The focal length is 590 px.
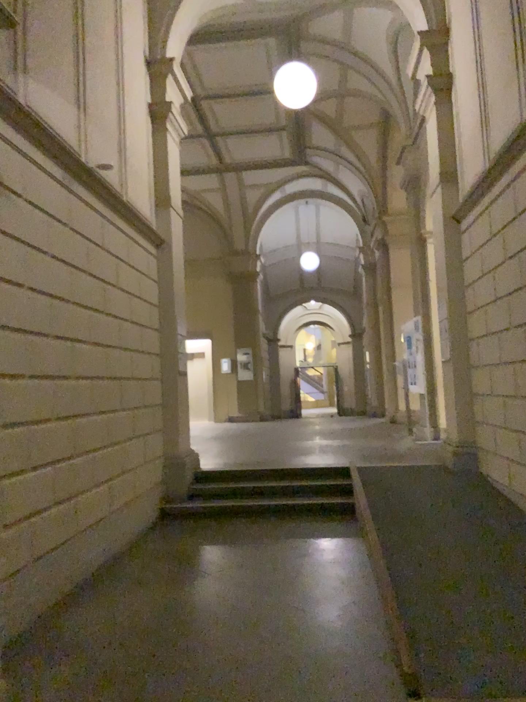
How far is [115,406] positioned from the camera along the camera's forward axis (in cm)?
499

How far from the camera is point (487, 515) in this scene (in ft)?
14.5

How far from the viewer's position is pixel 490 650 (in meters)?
2.72

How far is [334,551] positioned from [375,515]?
50 cm

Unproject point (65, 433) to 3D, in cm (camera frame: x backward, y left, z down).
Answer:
(-403, 135, 62)

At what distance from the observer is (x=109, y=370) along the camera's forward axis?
16.0 ft

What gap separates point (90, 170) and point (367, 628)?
12.7 feet

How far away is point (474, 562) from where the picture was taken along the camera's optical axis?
3.68m

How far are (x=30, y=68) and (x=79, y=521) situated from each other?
3124mm

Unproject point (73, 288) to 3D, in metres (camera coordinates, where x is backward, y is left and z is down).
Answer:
(-4.25, 1.36, -0.40)

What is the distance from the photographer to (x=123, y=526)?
4.99 m

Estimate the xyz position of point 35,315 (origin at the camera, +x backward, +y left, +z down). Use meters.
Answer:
(-3.67, 1.42, -0.18)

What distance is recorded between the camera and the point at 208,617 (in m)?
3.36

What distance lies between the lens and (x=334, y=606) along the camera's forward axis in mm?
3443

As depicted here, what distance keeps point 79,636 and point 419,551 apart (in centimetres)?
217

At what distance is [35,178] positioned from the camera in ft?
12.3

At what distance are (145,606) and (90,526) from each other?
3.35ft
